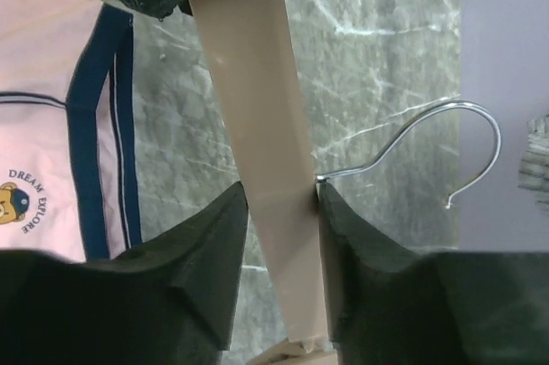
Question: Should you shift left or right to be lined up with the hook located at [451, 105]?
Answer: right

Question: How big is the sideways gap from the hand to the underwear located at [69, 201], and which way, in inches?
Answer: 5.4 in to the left

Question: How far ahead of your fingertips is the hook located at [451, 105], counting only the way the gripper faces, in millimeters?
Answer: approx. 299 mm

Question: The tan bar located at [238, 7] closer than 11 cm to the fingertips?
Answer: yes

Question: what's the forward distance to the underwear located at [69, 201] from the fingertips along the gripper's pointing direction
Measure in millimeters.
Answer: approx. 33 mm

